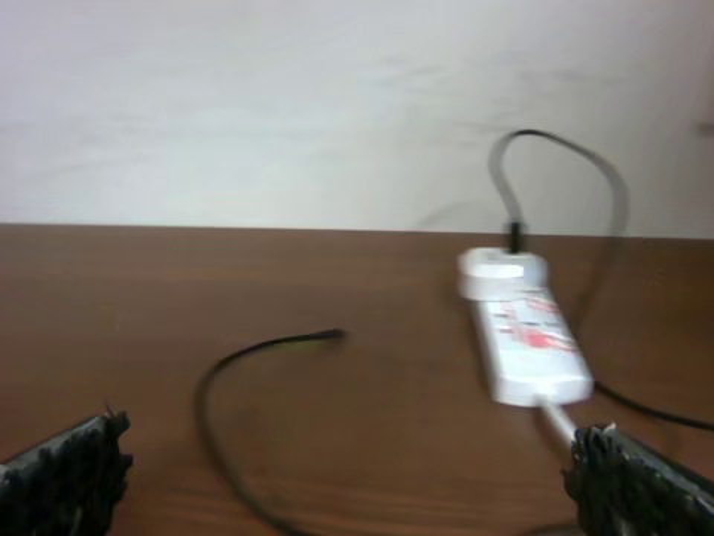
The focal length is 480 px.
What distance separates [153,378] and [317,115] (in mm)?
349

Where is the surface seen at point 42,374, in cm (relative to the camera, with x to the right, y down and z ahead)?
(-25.4, 8.6, 38.5)

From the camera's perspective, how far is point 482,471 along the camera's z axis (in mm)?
297

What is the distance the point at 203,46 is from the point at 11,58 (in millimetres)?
245

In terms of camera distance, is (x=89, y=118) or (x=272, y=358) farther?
(x=89, y=118)

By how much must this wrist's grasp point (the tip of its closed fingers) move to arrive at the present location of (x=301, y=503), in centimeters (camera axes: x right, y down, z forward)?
(-3.1, 10.2, 18.4)

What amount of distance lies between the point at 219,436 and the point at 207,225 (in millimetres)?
386

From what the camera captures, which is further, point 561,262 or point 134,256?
point 134,256

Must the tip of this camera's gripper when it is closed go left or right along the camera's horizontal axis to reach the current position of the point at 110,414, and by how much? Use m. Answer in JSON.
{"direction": "left", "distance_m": 0.177}

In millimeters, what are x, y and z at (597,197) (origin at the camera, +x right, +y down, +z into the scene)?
(287, -85, 577)

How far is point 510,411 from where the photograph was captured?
1.119 feet

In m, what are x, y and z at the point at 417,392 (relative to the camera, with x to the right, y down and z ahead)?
(0.045, 0.092, 0.360)

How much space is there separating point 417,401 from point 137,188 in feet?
1.592

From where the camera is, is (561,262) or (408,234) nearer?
(561,262)

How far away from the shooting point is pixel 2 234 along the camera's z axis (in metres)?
0.644

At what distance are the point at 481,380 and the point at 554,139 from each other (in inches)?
12.74

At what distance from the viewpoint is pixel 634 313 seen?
448 millimetres

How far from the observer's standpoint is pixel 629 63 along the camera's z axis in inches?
19.99

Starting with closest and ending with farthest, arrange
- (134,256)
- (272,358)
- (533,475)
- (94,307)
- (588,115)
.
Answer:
1. (533,475)
2. (272,358)
3. (94,307)
4. (588,115)
5. (134,256)

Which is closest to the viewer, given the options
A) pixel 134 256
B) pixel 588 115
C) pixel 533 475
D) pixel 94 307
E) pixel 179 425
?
pixel 533 475

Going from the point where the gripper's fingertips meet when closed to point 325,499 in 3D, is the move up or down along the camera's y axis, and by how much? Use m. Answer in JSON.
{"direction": "down", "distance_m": 0.101}

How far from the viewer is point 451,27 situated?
51.3 centimetres

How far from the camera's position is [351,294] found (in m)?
0.487

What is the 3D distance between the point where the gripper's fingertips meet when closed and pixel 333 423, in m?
0.250

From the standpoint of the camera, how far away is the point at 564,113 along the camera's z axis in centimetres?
53.9

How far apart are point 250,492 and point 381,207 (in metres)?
0.401

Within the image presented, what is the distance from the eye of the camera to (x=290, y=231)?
628 mm
